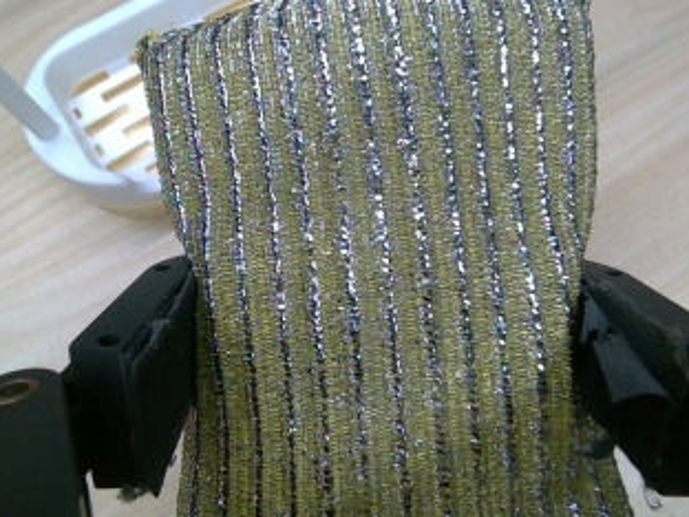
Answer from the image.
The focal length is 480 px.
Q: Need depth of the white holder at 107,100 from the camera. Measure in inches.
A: around 6.7 inches
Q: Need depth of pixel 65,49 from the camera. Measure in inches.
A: around 6.3 inches
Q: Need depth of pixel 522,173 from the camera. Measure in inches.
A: around 3.3 inches
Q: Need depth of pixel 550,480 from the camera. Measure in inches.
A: around 3.3 inches
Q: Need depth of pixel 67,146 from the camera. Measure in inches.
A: around 5.9 inches
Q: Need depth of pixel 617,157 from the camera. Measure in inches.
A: around 7.1 inches
